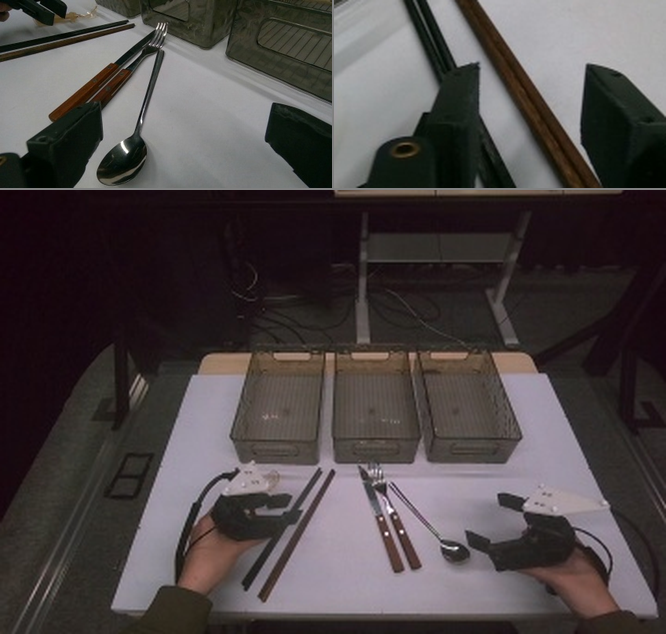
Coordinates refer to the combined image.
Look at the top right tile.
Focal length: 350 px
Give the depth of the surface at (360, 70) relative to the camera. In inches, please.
6.1 inches from the camera.
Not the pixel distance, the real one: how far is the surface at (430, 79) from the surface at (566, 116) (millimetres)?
I'd say 63 millimetres.
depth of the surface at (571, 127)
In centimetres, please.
Approximately 15.3 centimetres.
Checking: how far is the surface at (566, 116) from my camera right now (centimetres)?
Depth: 15.5 centimetres.
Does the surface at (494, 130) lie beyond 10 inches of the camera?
No.
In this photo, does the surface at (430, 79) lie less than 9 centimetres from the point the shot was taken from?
No.
